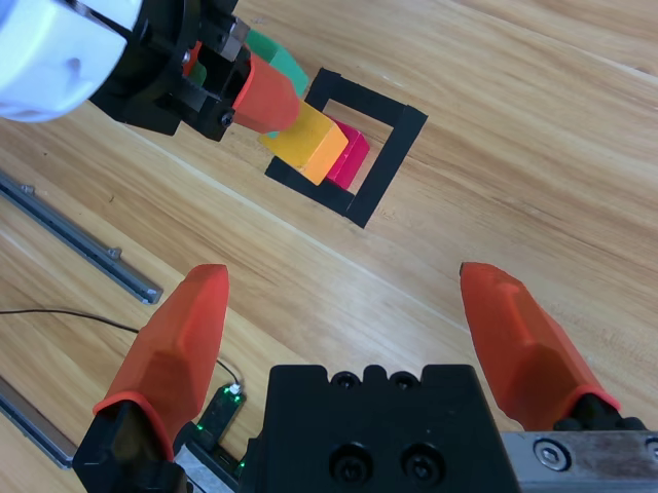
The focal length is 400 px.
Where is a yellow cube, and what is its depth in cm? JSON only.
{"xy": [312, 146], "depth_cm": 25.7}
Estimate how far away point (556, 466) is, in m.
0.070
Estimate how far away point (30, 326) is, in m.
0.423
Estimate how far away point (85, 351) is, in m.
0.401
